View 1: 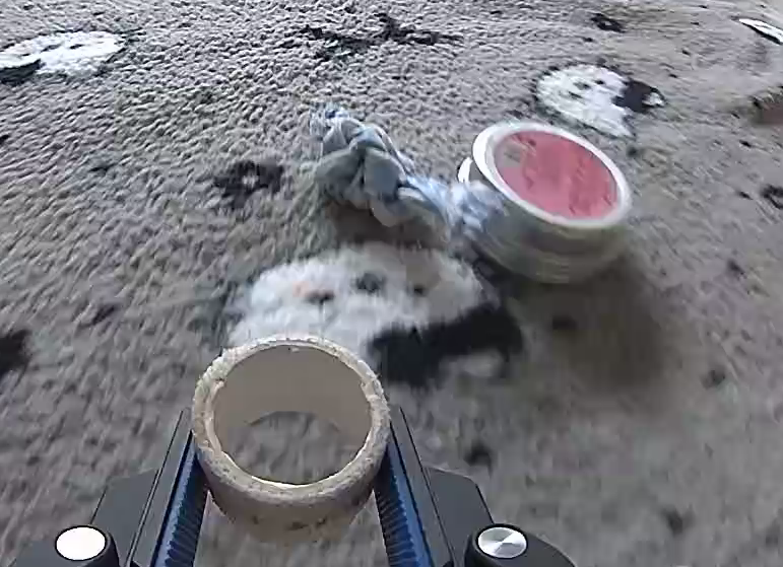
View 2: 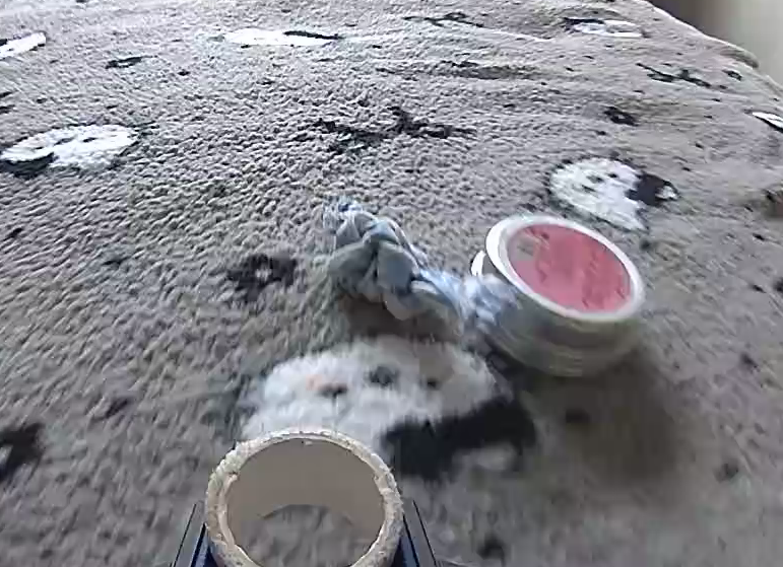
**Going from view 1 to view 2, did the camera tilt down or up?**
up

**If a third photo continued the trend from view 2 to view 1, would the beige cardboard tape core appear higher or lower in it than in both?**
higher

